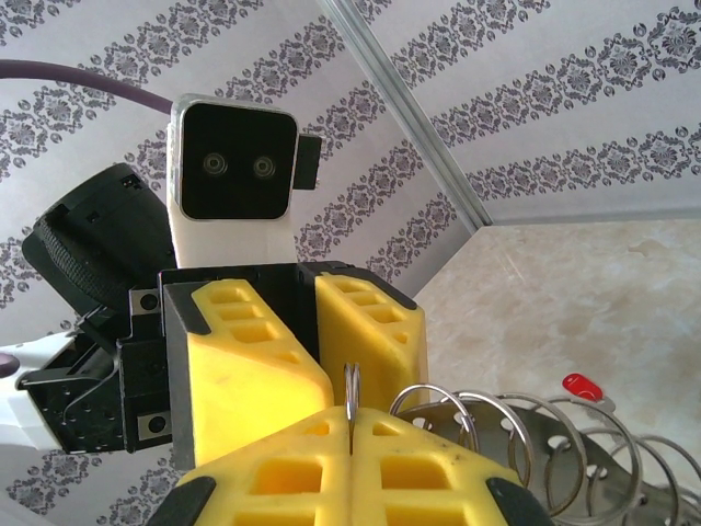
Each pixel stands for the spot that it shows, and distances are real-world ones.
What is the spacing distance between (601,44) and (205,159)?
550mm

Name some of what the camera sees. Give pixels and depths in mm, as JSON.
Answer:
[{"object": "red key", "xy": [581, 386], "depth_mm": 438}]

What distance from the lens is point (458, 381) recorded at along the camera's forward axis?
568mm

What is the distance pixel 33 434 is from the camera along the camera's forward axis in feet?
0.821

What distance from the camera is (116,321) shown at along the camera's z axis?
0.768 ft

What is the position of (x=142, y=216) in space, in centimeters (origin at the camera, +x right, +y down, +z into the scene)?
(-10.3, -2.5, 21.3)

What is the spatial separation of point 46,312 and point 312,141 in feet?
2.121

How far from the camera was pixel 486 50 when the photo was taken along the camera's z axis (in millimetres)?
635

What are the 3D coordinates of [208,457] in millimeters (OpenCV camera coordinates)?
(-34, 46, 103)

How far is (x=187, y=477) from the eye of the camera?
0.210ft

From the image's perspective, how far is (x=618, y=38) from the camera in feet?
1.620

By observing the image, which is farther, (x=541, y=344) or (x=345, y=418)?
(x=541, y=344)

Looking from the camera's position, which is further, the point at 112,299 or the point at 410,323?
the point at 112,299

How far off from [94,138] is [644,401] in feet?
2.543

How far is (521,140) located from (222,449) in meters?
0.724

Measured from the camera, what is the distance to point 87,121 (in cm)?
64.3

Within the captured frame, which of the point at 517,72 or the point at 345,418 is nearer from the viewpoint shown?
the point at 345,418

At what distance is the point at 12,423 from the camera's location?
0.817ft
